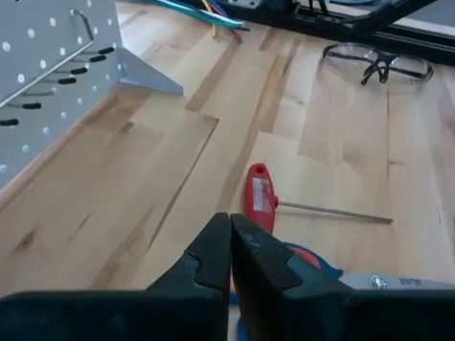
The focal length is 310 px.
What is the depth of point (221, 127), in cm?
33.0
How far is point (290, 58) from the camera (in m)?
0.45
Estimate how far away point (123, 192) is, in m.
0.26
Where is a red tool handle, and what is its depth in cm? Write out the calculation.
Location: (260, 196)
Endpoints: (244, 198), (277, 198)
Span in the image = 277 - 244 = 33 px
Physical span ≈ 2.6 cm
Distance from the camera = focal length × physical span / span in the image = 310 × 2.6 / 33 = 24.4 cm
